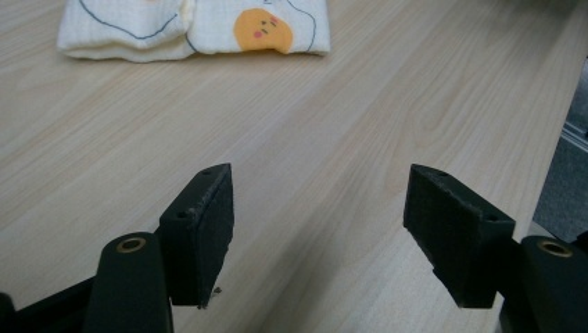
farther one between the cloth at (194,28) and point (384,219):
the cloth at (194,28)
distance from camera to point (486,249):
6.8 cm
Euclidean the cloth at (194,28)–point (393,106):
12.6 cm
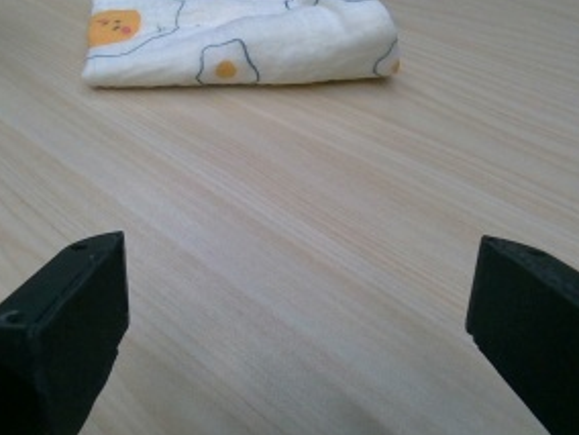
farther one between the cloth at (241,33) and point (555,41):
point (555,41)
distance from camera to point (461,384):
13.5 cm
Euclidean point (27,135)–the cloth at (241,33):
10.7 cm
